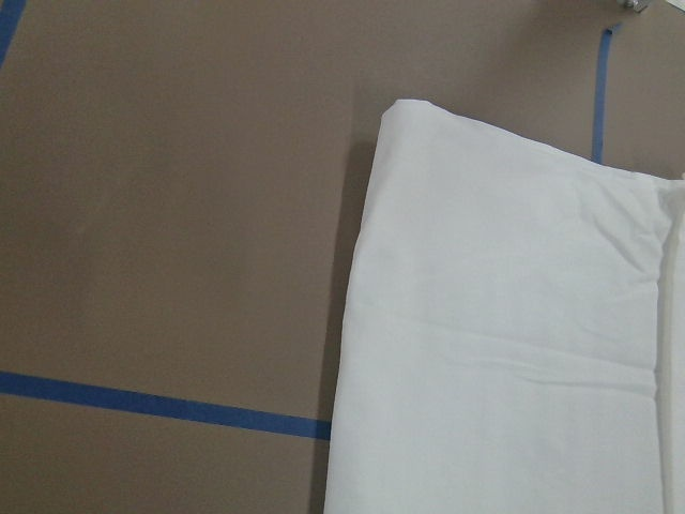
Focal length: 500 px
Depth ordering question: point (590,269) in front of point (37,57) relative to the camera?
No
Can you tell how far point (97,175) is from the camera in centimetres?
26.5
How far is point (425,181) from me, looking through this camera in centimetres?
32.8
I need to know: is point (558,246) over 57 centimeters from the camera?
No
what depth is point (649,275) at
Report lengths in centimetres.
37.7
